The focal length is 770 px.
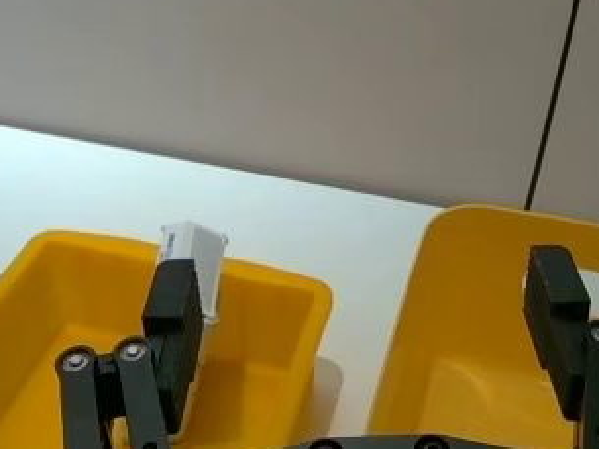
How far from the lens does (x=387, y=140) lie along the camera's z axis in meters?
0.583

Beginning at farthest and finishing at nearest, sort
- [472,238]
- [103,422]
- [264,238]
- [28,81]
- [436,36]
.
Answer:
[28,81] > [264,238] > [436,36] > [472,238] > [103,422]

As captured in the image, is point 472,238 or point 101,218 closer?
point 472,238

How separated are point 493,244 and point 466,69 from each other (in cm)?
15.5

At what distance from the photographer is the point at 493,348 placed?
0.467 m

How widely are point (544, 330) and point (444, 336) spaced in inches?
12.10

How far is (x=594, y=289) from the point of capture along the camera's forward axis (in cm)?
53.9

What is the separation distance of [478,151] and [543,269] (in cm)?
41.4

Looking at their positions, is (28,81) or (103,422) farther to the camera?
(28,81)

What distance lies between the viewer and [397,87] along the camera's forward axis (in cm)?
54.9

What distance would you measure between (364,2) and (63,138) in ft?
0.958

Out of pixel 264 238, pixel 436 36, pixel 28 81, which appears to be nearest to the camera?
pixel 436 36

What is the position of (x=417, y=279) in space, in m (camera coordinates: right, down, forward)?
(0.058, 0.027, 0.383)

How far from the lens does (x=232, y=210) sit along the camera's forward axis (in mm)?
591

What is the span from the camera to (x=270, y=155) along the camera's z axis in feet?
2.036

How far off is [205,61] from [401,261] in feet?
0.682

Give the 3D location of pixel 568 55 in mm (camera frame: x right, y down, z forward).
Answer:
(179, -113, 499)

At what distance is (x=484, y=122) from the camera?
1.806 feet

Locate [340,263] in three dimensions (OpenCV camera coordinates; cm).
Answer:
(3.0, 2.7, 55.5)

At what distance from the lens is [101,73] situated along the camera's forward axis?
1.988 ft

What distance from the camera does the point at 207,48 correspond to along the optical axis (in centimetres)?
56.6

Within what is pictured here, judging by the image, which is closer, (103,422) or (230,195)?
(103,422)

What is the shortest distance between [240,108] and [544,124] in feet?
0.748
